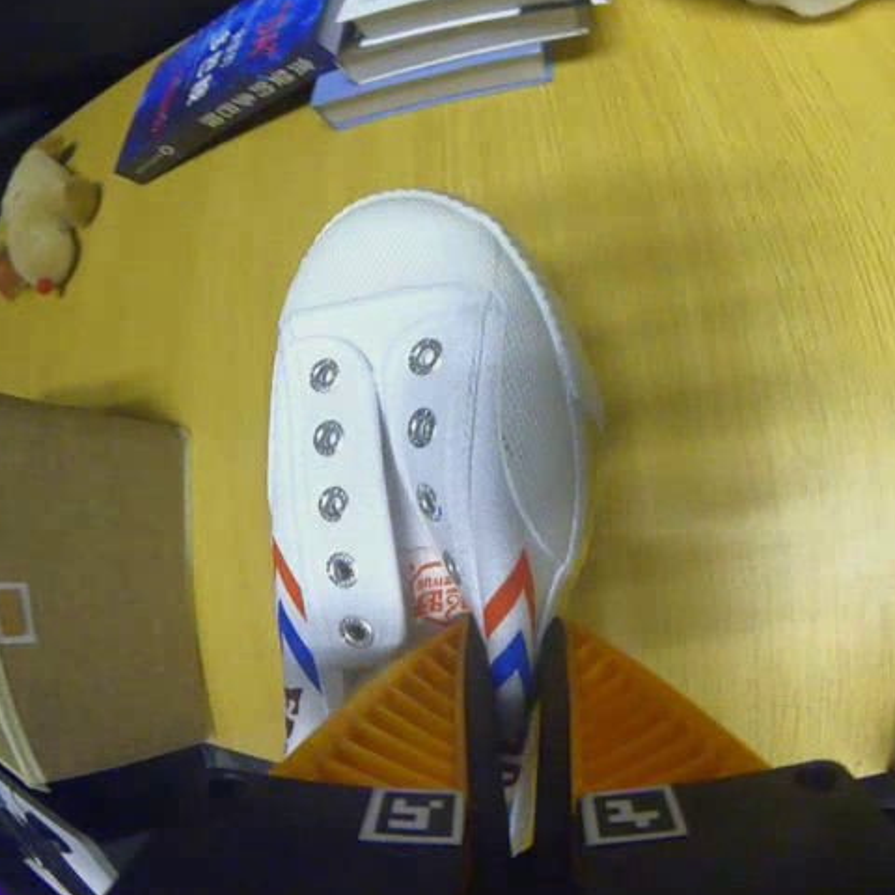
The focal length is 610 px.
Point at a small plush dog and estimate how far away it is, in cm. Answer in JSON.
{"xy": [36, 222], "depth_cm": 45.7}
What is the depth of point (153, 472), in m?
0.349
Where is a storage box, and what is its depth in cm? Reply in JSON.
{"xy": [60, 580], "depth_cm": 25.7}
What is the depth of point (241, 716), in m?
0.333
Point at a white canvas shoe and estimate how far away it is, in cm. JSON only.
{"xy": [426, 429], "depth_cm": 13.3}
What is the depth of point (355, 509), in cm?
13.4
